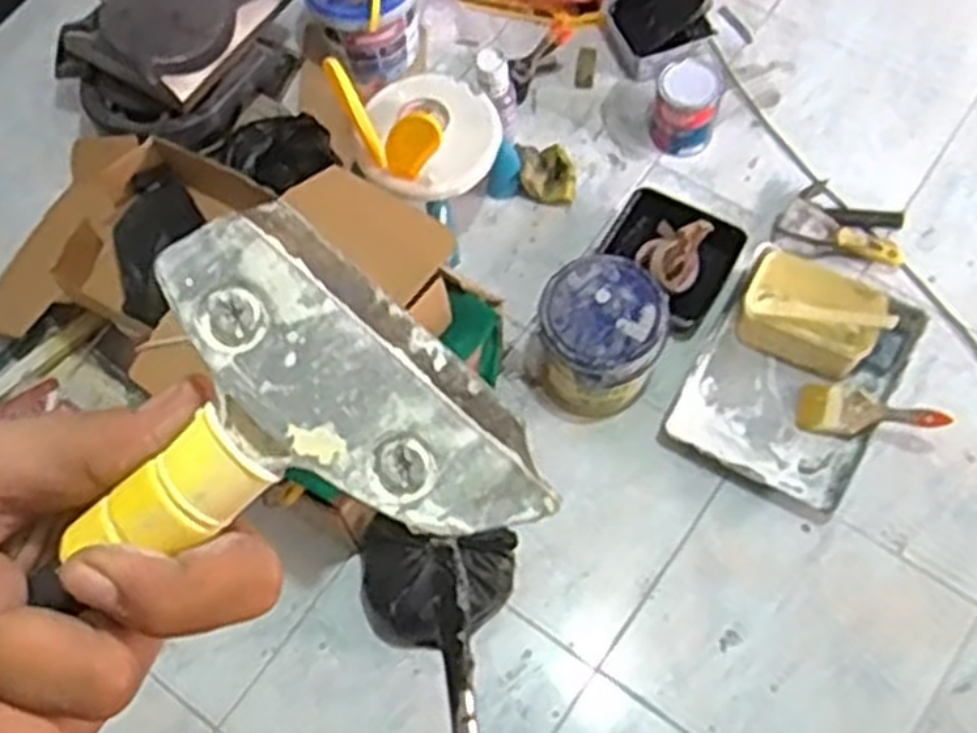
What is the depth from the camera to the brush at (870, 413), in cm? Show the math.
Edge pixels: (794, 417), (953, 418)
Physical span across the line of sight: about 24.1 cm
Apparent span = sqrt((953 - 794)^2 + (418 - 417)^2) = 159 px
Focal length: about 1030 px
Distance from the camera = focal length * physical span / apparent span = 1030 * 24.1 / 159 = 156.1 cm
